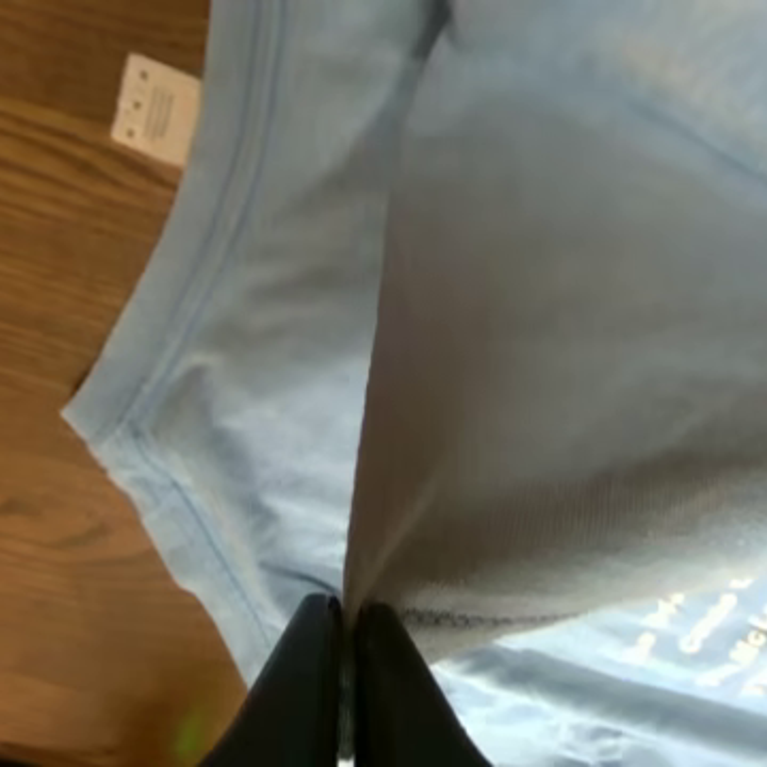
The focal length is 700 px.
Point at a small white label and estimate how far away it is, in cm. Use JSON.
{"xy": [162, 92], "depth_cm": 19.8}
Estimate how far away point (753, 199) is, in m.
0.20
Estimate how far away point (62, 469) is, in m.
0.28
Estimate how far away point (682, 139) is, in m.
0.19
